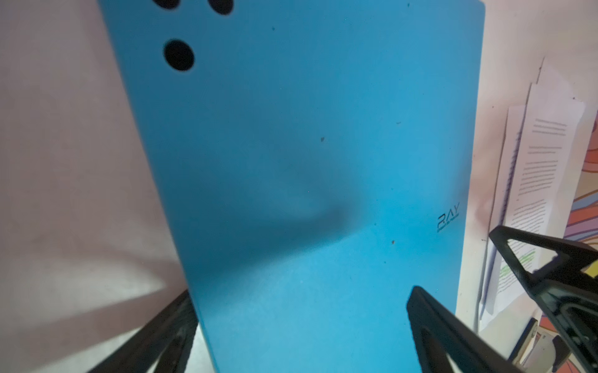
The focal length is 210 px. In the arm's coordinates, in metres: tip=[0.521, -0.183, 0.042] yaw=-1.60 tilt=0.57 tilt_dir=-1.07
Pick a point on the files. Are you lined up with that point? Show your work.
Files: at (533, 177)
Where the gripper would land: (282, 282)
Gap right in the picture ~ 0.389 m
Gap up in the picture ~ 0.019 m
Picture right, in the arm's axes = (cos(yaw), sin(yaw)) = (cos(-1.60), sin(-1.60)) = (-0.029, -1.000)
Picture up, in the arm's axes = (-sin(yaw), cos(yaw)) = (1.000, -0.029)
Move = gap right * picture right + gap up * picture up = 0.389 * (-0.029, -1.000) + 0.019 * (1.000, -0.029) = (0.008, -0.390) m
Target = tip + move = (0.521, -0.183) + (0.008, -0.390) = (0.529, -0.573) m
Distance to move = sqrt(0.008**2 + (-0.390)**2) = 0.390 m
Lined up (within 0.02 m)? 0.390 >= 0.02, so no
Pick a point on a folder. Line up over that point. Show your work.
Folder: at (291, 129)
Where the gripper would land: (282, 282)
Gap right in the picture ~ 0.004 m
Gap up in the picture ~ 0.072 m
Picture right, in the arm's axes = (cos(yaw), sin(yaw)) = (cos(-1.60), sin(-1.60)) = (-0.029, -1.000)
Picture up, in the arm's axes = (-sin(yaw), cos(yaw)) = (1.000, -0.029)
Move = gap right * picture right + gap up * picture up = 0.004 * (-0.029, -1.000) + 0.072 * (1.000, -0.029) = (0.072, -0.006) m
Target = tip + move = (0.521, -0.183) + (0.072, -0.006) = (0.593, -0.189) m
Distance to move = sqrt(0.072**2 + (-0.006)**2) = 0.072 m
Already lined up (within 0.02 m)? 0.072 >= 0.02, so no
